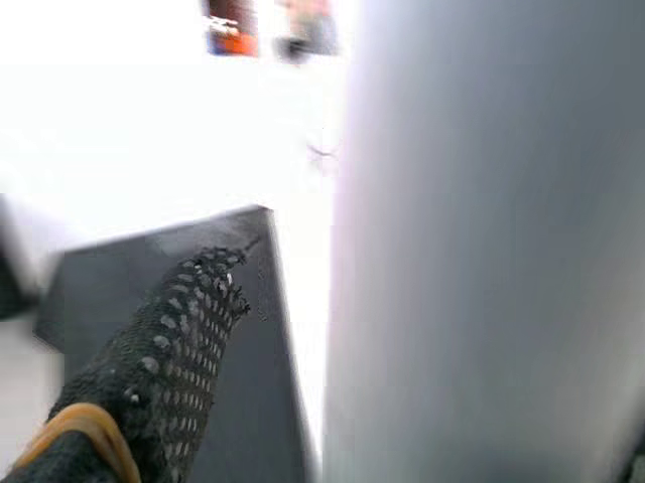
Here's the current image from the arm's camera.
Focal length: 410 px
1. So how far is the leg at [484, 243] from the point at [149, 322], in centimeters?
5.2 cm
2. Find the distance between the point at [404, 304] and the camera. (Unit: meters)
0.067 m
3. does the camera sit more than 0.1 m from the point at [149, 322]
No
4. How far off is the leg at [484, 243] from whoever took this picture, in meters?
0.058 m
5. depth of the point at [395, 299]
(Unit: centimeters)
6.8 cm
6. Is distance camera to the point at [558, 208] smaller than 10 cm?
Yes
